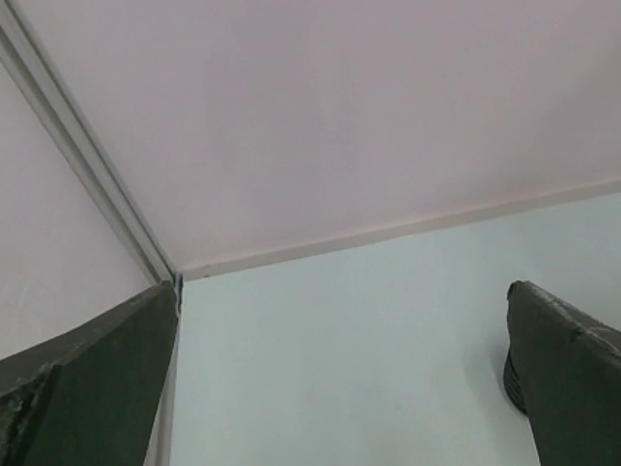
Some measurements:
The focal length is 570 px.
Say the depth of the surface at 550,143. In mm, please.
723
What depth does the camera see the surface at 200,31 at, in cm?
58.0
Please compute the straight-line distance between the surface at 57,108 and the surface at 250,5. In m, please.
0.230
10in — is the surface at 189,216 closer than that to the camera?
No
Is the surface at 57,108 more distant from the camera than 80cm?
No
